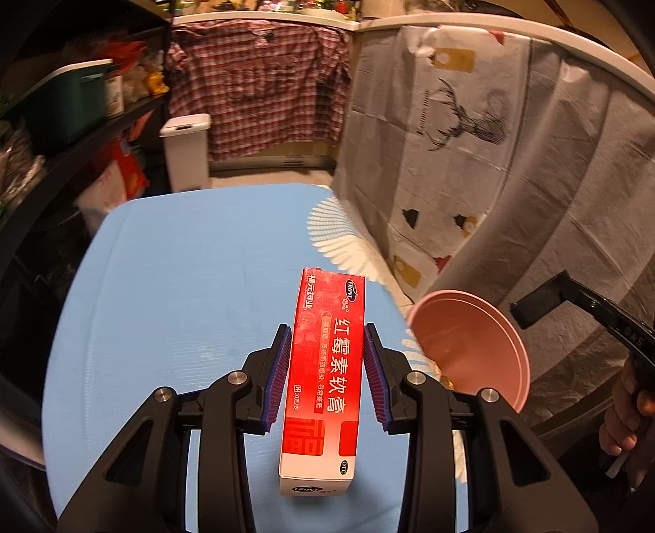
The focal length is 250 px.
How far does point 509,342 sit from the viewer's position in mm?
355

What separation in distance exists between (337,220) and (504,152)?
0.374 metres

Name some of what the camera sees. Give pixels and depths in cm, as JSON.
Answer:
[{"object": "blue table", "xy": [184, 287], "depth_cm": 27.7}, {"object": "red box", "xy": [324, 377], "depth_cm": 9.7}]

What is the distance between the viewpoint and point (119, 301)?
236 millimetres

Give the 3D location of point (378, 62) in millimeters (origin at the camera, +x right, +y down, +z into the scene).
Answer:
(184, -750, 690)

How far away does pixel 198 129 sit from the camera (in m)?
0.727

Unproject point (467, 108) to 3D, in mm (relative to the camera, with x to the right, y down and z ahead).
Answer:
(297, -339, 399)

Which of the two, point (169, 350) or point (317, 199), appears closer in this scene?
point (169, 350)

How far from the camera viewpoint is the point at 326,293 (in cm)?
12.0

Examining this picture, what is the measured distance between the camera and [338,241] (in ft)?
1.270

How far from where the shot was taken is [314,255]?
1.174 ft

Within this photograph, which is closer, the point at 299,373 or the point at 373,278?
the point at 299,373

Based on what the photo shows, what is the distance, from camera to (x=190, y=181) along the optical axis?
0.880 meters

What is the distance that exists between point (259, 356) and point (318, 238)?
31.0 centimetres

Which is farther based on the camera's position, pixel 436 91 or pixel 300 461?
pixel 436 91

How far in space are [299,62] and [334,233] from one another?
3.112 ft

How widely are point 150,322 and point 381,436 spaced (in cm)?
27.4

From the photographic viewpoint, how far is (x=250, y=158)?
1156mm
